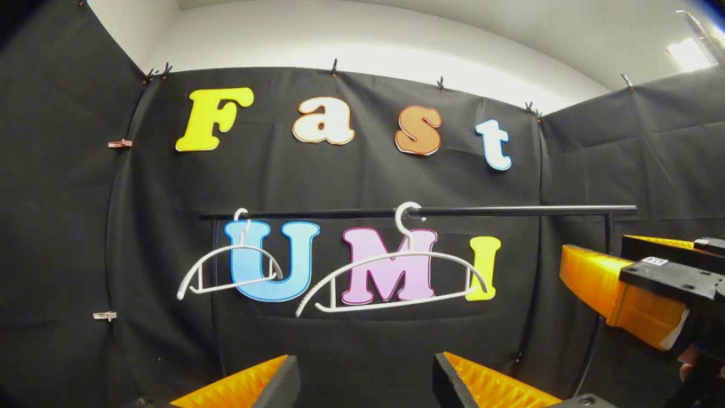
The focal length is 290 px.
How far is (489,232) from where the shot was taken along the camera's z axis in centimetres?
104.2

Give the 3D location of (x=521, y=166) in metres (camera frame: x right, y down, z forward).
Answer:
(0.706, -0.202, 1.123)

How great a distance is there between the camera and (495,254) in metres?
1.028

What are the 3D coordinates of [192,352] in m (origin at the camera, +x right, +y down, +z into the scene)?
(-0.663, 0.630, 0.804)

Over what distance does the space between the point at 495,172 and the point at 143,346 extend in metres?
1.702

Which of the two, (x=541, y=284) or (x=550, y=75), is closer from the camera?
(x=541, y=284)

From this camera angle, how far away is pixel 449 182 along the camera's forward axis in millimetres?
1066

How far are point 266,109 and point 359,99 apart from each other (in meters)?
0.375

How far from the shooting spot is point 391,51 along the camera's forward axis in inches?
53.93

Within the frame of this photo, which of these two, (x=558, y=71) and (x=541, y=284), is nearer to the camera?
(x=541, y=284)

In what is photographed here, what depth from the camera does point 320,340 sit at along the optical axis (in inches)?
34.85

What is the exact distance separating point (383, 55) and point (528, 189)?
107.4cm

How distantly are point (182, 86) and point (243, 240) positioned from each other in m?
0.823

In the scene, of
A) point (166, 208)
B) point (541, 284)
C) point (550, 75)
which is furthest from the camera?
point (550, 75)

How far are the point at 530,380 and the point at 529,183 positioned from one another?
1.062 m

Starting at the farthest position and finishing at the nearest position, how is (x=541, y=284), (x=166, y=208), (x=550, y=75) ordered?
(x=550, y=75) > (x=541, y=284) > (x=166, y=208)

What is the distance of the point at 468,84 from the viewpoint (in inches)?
49.30

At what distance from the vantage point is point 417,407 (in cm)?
87.7

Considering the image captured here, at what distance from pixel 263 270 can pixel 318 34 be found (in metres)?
1.395

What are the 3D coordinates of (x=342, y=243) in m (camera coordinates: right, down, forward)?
(-0.069, 0.152, 0.965)

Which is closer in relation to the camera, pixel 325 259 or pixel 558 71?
pixel 325 259

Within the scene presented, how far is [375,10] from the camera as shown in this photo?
4.731 ft

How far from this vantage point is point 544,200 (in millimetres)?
1113
